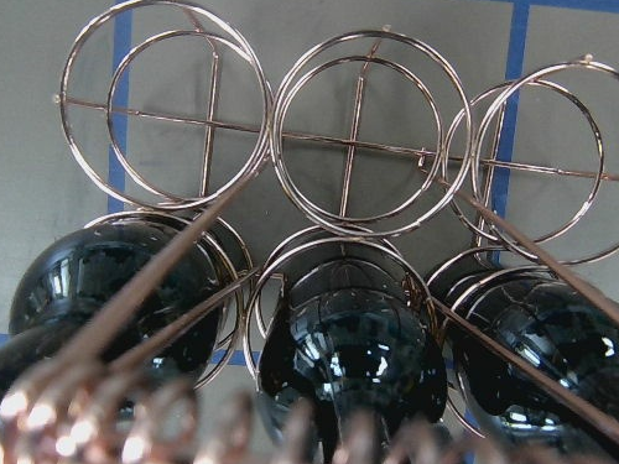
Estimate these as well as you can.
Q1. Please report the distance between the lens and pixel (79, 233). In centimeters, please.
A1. 21.2

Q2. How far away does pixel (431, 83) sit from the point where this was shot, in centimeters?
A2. 35.2

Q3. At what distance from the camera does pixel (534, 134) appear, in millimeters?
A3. 355

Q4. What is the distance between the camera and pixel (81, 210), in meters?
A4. 0.362

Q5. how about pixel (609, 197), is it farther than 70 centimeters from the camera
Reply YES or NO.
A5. NO

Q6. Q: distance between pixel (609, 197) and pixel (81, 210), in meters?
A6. 0.332

